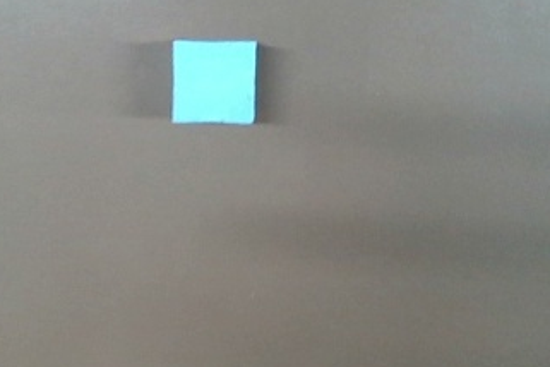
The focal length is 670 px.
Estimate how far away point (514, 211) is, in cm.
54.4
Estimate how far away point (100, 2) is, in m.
0.519
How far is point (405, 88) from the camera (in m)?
0.528
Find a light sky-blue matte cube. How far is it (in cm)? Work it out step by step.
Position in the image: (213, 72)
Edge pixels: (174, 81), (256, 83)
Apparent size = √((256 - 174)² + (83 - 81)²) = 82 px
True size ≈ 5.9 cm
Depth = focal length × true size / apparent size = 670 × 5.9 / 82 = 48.2 cm
